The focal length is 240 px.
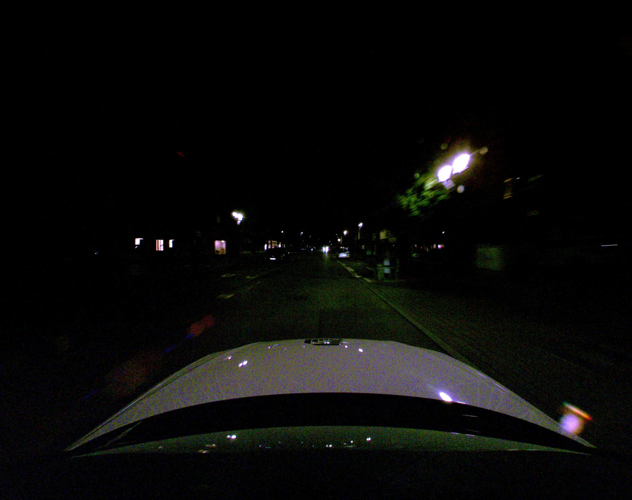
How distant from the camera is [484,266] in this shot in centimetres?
1008

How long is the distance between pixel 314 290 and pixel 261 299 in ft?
7.25

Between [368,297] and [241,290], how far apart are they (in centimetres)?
488

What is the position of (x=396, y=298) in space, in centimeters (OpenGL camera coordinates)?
(229, -149, -716)

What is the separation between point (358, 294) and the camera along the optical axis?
26.4ft

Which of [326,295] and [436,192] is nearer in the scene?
[326,295]

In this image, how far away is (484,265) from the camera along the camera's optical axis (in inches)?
397

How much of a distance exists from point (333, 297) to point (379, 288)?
7.29 ft

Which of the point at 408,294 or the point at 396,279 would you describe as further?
the point at 396,279

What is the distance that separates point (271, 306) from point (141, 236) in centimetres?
2157

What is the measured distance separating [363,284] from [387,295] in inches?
110

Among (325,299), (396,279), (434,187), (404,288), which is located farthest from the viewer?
(434,187)

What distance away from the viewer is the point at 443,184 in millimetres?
9122

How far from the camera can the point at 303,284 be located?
10.6 metres

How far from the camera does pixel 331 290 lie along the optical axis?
888cm

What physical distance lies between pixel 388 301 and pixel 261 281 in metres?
6.97

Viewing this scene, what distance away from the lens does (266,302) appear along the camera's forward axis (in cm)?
696

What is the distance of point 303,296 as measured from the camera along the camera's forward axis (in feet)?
26.0

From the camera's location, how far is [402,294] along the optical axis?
7590mm

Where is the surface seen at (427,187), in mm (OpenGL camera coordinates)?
(4411, 2502, -9789)

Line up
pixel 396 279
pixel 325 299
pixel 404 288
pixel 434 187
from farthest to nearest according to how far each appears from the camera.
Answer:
pixel 434 187 > pixel 396 279 > pixel 404 288 > pixel 325 299

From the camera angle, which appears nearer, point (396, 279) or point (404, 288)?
point (404, 288)

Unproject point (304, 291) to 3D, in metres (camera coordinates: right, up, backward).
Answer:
(-0.59, -1.56, -8.78)
